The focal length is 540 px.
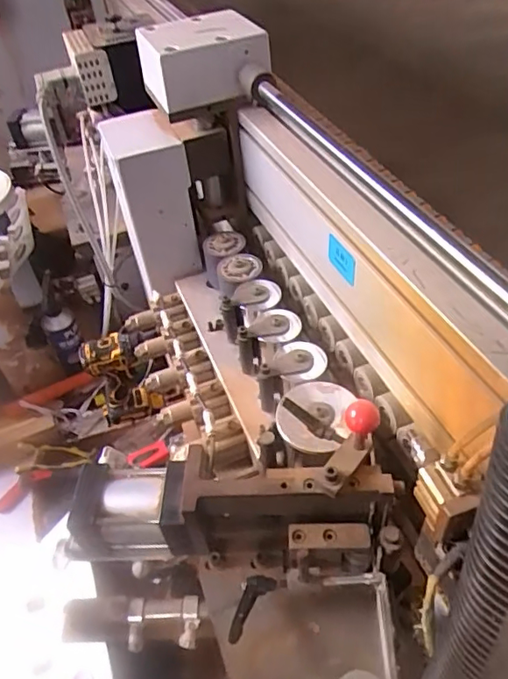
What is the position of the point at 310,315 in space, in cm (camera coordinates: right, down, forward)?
(8.1, -3.4, 76.6)

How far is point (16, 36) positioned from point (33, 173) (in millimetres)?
456

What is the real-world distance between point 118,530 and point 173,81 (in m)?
0.560

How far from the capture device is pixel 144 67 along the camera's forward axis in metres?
0.794

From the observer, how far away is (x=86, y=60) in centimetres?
87.6

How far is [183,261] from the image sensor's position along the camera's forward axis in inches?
36.00

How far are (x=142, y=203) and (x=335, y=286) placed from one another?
13.85 inches

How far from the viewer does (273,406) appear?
71.1cm

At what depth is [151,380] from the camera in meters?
0.806

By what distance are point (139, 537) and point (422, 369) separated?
33.9 centimetres

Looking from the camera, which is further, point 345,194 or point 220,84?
point 220,84

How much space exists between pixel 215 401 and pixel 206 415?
0.058 meters

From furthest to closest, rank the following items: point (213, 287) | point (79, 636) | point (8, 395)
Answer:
point (8, 395) → point (213, 287) → point (79, 636)

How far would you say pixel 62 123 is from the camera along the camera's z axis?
3.876 feet

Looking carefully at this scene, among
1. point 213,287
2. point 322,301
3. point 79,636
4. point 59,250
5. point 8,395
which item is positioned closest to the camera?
point 79,636

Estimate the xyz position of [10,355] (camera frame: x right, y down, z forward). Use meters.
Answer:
(-0.574, 0.038, 1.269)

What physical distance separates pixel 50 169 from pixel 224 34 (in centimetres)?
72.0

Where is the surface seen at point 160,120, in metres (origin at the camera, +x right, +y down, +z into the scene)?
(-0.146, -0.342, 0.841)

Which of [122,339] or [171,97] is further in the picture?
[122,339]

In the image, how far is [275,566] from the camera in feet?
1.841

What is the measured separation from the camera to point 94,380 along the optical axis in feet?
3.775

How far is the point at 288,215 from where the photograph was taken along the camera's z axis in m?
0.735

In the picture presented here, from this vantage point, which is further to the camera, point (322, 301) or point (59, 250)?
point (59, 250)
